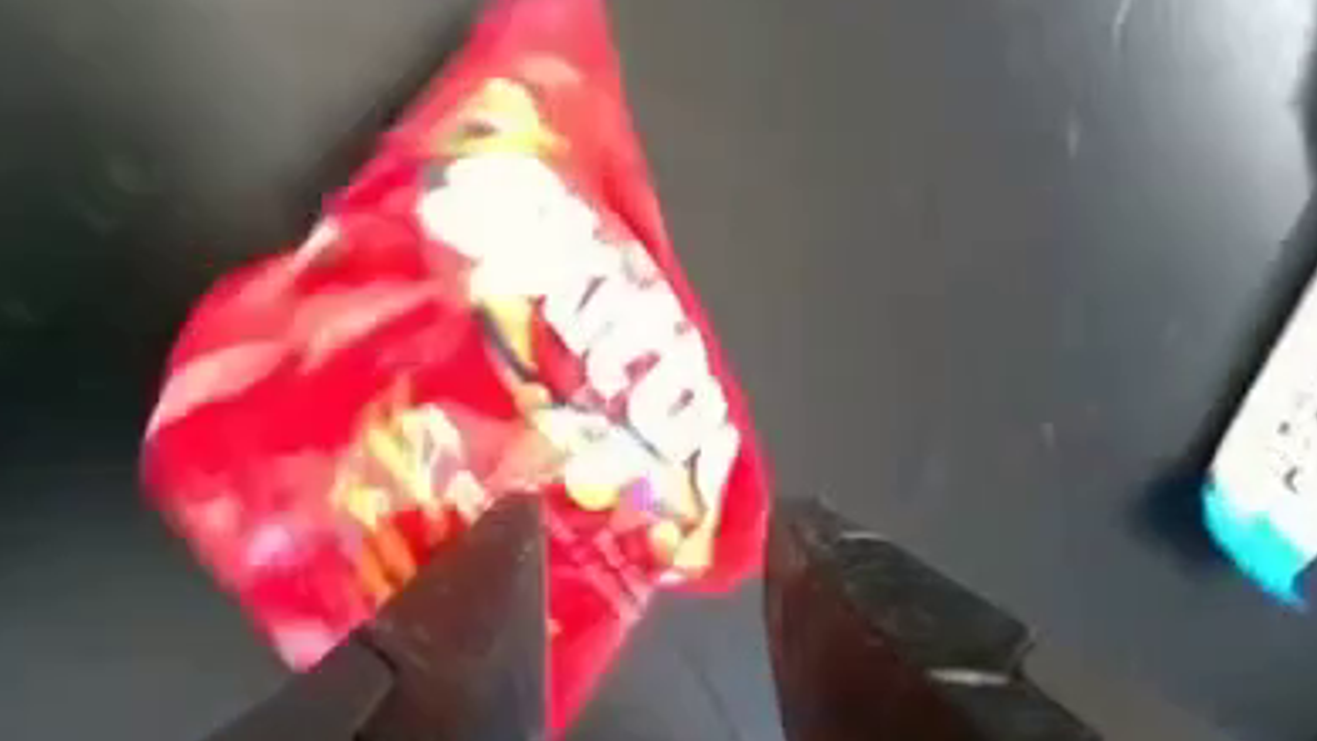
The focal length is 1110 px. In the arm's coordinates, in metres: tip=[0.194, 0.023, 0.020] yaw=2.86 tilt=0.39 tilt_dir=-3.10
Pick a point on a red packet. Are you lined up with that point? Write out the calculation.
Red packet: pixel (468, 397)
Spot straight below the gripper: (633, 518)
Gap right in the picture ≈ -0.016 m
Gap up in the picture ≈ 0.013 m
Picture right, in the arm's axes = (cos(yaw), sin(yaw)) = (cos(2.86), sin(2.86)) = (-0.961, 0.278)
Picture up, in the arm's axes = (-sin(yaw), cos(yaw)) = (-0.278, -0.961)
Move = gap right × picture right + gap up × picture up = -0.016 × (-0.961, 0.278) + 0.013 × (-0.278, -0.961) = (0.012, -0.017) m
New position = tip + move = (0.194, 0.023) + (0.012, -0.017) = (0.206, 0.006) m
Length of the move = √(0.012² + (-0.017)²) = 0.021 m
Lined up (within 0.02 m)? 0.021 ≥ 0.02, so no
